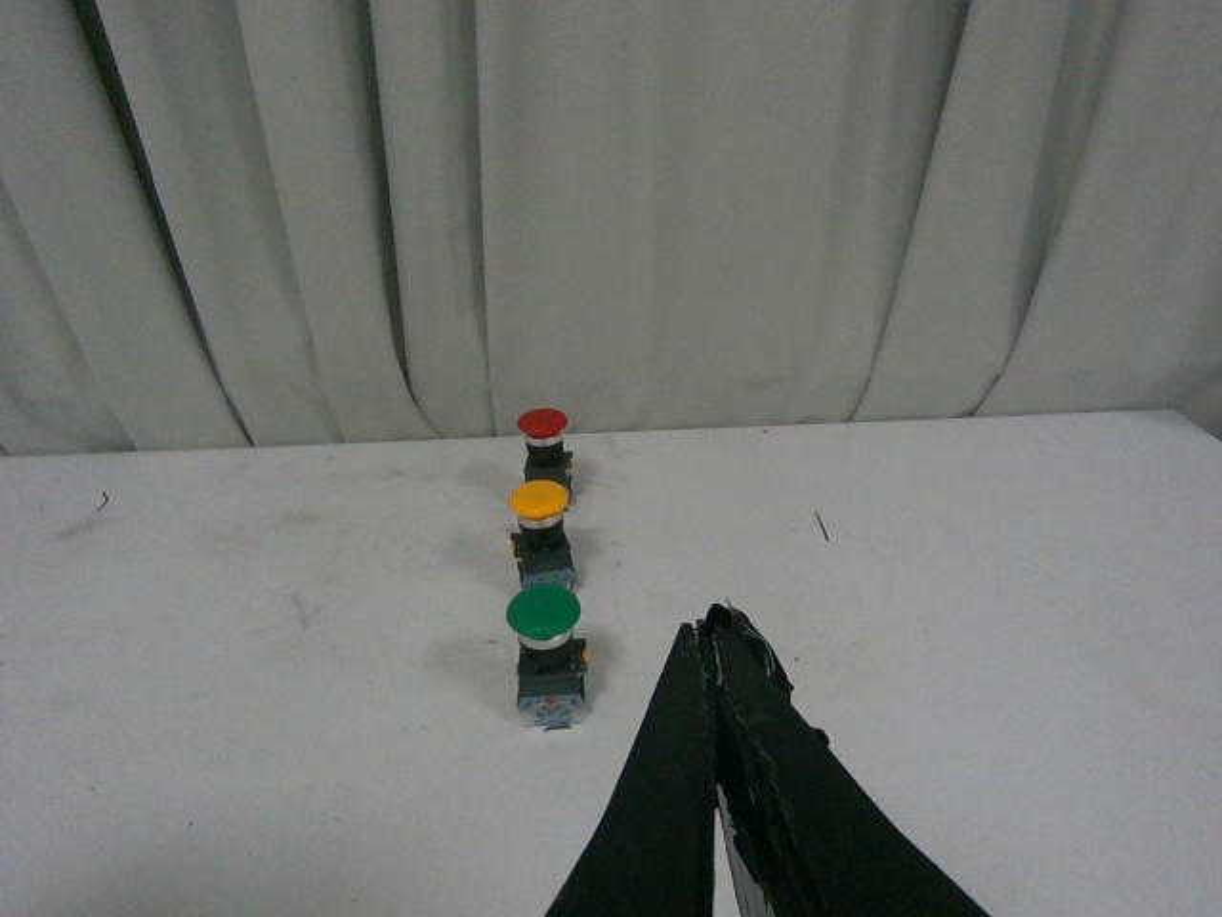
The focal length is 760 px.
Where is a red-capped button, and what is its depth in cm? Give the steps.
Pixel: (545, 421)
Edge pixels: (518, 423), (566, 423)
Apparent size = 566 - 518 = 48 px
Actual size: about 3.6 cm
Depth = focal length * actual size / apparent size = 760 * 3.6 / 48 = 57.0 cm
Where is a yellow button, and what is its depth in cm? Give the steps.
Pixel: (541, 497)
Edge pixels: (510, 499), (568, 499)
Apparent size = 568 - 510 = 58 px
Actual size: about 3.7 cm
Depth = focal length * actual size / apparent size = 760 * 3.7 / 58 = 48.5 cm
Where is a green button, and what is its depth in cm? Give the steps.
Pixel: (541, 612)
Edge pixels: (506, 612), (579, 612)
Apparent size = 579 - 506 = 73 px
Actual size: about 3.8 cm
Depth = focal length * actual size / apparent size = 760 * 3.8 / 73 = 39.6 cm
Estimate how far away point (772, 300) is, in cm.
63.9
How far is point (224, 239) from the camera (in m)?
0.59
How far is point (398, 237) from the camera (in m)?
0.59
